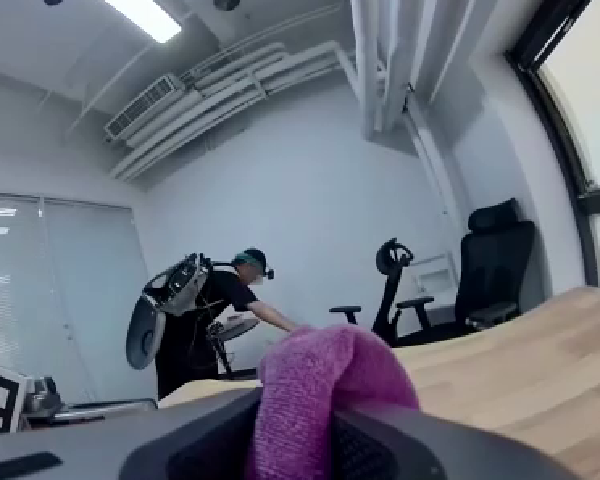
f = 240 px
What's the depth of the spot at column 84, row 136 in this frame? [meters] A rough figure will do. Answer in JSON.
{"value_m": 2.1}
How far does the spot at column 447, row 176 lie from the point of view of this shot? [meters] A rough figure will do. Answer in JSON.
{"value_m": 1.6}
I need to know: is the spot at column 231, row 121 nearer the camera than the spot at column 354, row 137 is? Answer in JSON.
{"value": false}
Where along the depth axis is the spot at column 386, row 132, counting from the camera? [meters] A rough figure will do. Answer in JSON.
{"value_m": 2.2}
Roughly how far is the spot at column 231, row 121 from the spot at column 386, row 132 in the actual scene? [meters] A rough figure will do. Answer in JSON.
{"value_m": 1.6}
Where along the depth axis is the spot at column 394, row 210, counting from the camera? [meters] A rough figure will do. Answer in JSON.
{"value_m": 2.1}
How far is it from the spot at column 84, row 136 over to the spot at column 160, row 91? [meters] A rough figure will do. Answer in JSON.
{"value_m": 1.2}
